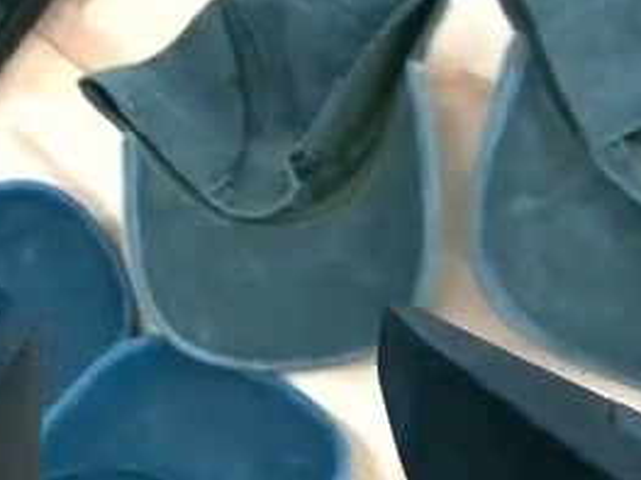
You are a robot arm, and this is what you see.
From the viewpoint of this photo, the green hats at pixel (283, 147) are 44.0 cm away.
Pixel (259, 393) has a depth from the camera of 40.9 cm.
The green hats at pixel (283, 147) and pixel (15, 288) are 19.5 cm apart.
The z-distance from the camera to pixel (335, 201) is 40.9 cm.
The camera's distance to pixel (213, 203) comes out to 42.1 cm.
